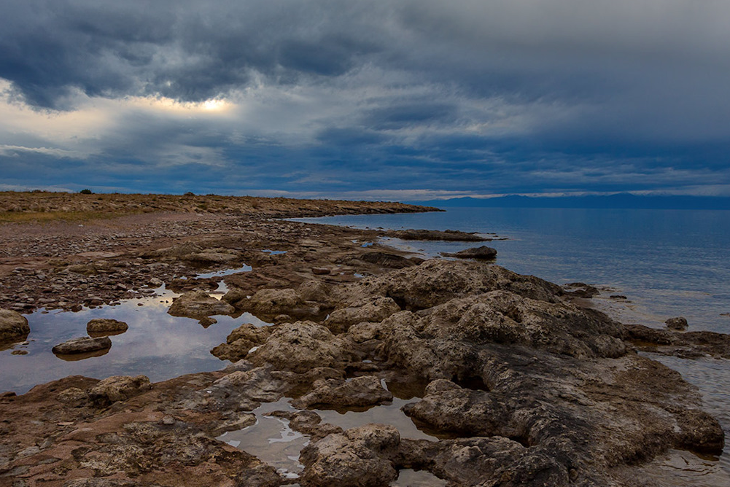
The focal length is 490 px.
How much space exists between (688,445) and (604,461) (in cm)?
233

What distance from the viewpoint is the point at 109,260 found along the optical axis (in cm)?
2374

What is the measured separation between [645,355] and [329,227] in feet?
173

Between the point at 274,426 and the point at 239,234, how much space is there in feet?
118

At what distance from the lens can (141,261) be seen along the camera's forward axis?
24.8 m

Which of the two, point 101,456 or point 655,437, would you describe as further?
point 655,437

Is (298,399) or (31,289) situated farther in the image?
(31,289)

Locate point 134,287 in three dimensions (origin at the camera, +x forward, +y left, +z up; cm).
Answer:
(1913, 938, -189)

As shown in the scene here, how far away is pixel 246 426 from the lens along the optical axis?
8619 millimetres

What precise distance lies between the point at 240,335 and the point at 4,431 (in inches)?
234

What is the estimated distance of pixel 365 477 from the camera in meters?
7.01

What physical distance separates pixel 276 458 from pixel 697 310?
23981 millimetres

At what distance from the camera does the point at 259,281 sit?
2174cm

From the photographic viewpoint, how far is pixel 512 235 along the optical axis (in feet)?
258

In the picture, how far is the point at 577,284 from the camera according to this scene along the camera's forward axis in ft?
99.6

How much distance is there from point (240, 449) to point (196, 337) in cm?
644

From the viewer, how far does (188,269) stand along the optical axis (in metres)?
24.9

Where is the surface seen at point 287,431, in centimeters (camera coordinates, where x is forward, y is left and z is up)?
(857, 144, -345)

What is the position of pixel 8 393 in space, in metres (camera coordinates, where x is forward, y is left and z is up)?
(8.91, 6.99, -2.96)

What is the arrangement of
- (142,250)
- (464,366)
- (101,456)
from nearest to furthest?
1. (101,456)
2. (464,366)
3. (142,250)

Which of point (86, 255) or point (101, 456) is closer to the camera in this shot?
point (101, 456)

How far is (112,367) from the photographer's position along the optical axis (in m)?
10.9

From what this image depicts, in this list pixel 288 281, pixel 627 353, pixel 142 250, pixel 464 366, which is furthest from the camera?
pixel 142 250
